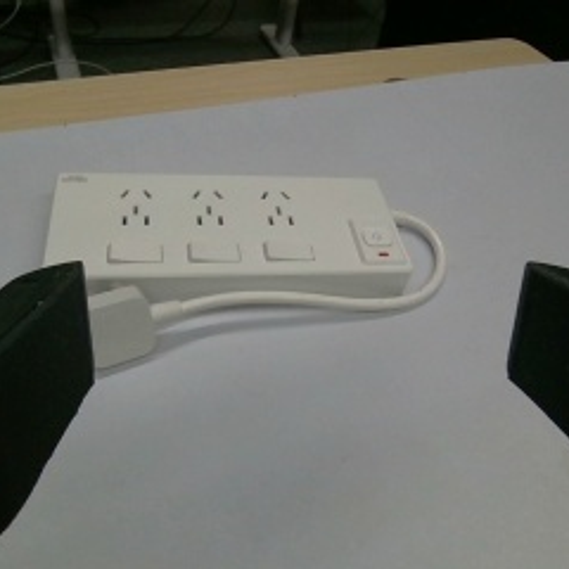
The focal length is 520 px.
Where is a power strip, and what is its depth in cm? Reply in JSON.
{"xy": [178, 235], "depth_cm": 30.0}
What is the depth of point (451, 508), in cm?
24.5
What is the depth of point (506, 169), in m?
0.432
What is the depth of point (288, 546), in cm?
22.5
